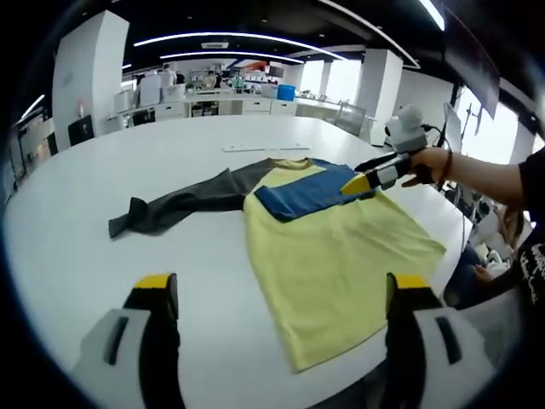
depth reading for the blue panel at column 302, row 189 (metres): 0.364
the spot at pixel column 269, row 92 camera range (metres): 2.526
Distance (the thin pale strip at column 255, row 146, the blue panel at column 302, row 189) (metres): 0.291
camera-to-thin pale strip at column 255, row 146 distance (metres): 0.571
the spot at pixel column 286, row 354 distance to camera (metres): 0.129
